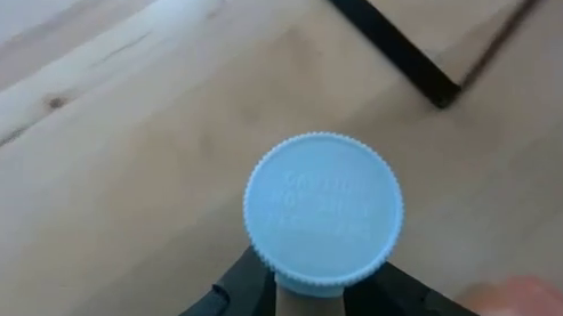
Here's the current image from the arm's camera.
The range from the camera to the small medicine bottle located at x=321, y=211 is 0.067 m.
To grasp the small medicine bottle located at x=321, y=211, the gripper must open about 0.029 m.
